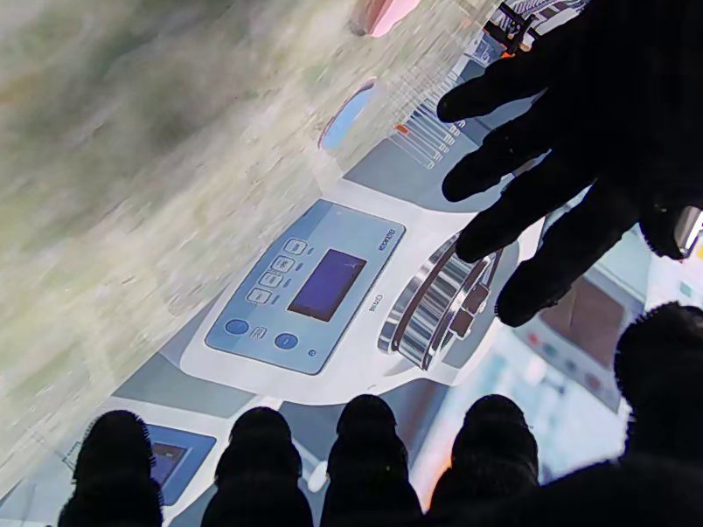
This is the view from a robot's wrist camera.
Input: How far off is the spot at x=194, y=42 from whoever took this picture? Use mm. Tell me briefly.
Output: The spot at x=194, y=42 sits about 180 mm away.
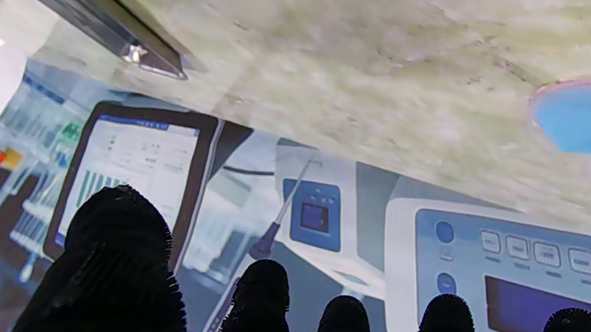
Input: How far off is the spot at x=585, y=270 from whoever took this picture? Use mm. Tell me briefly.
Output: The spot at x=585, y=270 sits about 463 mm away.
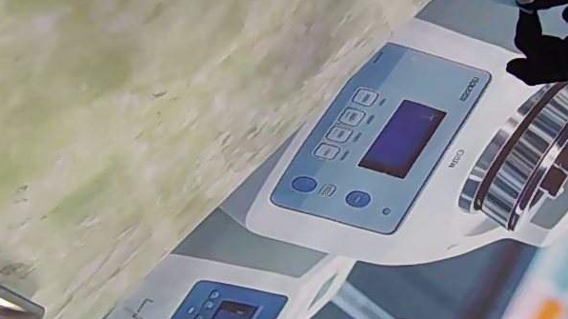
Input: How far off is the spot at x=192, y=255 from whoever took this picture? Use mm. Tell me briefly.
Output: The spot at x=192, y=255 sits about 628 mm away.
